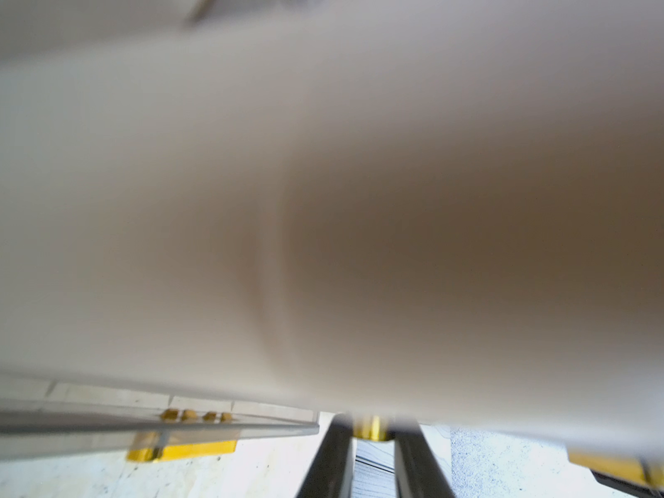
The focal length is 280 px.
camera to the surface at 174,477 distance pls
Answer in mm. 175 millimeters
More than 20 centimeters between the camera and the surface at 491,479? Yes
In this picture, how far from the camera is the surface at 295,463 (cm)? 33.0 centimeters
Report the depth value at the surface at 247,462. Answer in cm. 24.3 centimeters
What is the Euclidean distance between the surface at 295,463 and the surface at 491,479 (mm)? 457 millimeters
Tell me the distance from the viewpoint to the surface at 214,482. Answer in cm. 20.6 centimeters
